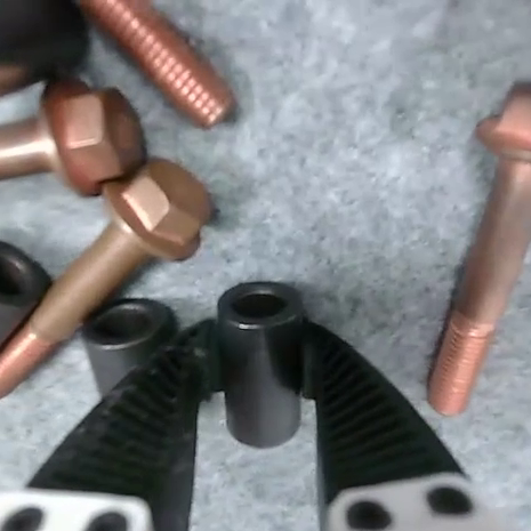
Query: What is the length of the black sleeve at pixel <262, 383> at its widest or tallest, whichever is longer?
Result: roughly 0.037 m
Query: Measure the width of the black sleeve at pixel <262, 383> from the image.
Result: roughly 0.018 m
Query: How far apart are the loose bolt at pixel <513, 228> and the black sleeve at pixel <262, 383> in real space, point to point?
Result: roughly 0.057 m
